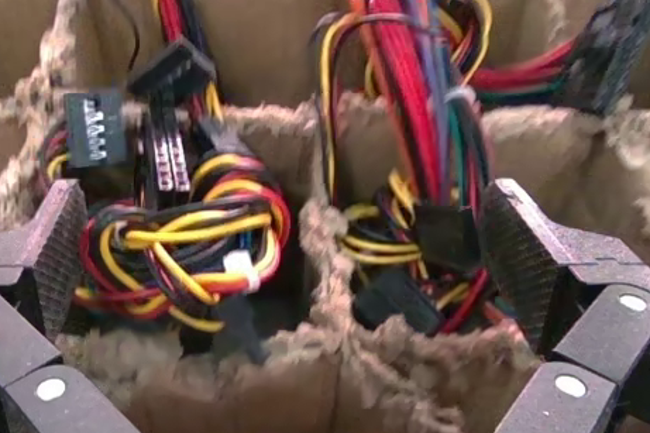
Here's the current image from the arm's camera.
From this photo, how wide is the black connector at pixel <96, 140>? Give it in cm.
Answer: 1.6 cm
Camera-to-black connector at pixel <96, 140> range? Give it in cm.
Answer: 17.5 cm
